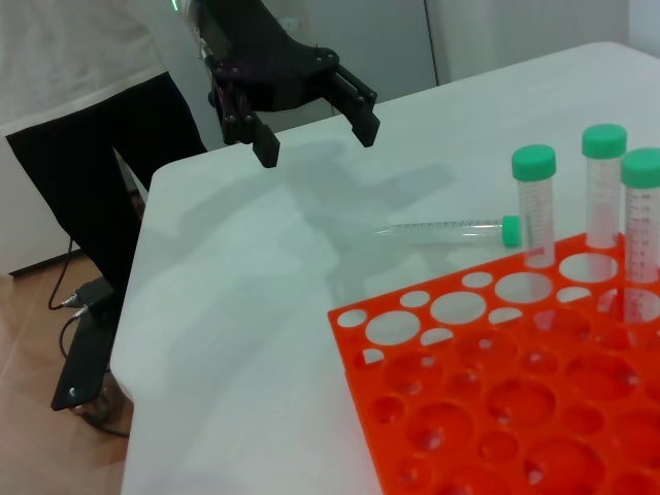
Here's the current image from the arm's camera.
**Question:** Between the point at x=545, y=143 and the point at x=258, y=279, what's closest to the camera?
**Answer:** the point at x=258, y=279

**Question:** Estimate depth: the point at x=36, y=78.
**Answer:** around 46.4 inches

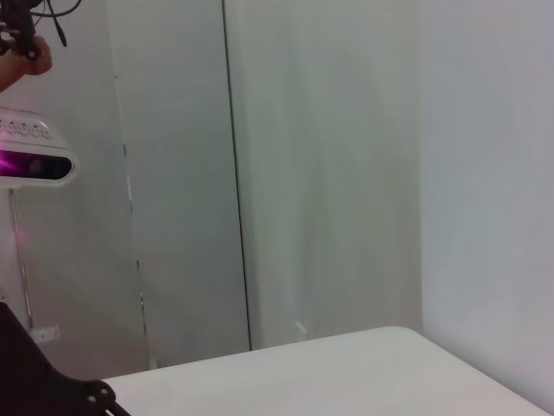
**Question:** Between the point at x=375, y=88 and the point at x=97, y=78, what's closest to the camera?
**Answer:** the point at x=375, y=88

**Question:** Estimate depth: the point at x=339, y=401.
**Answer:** around 24.9 inches

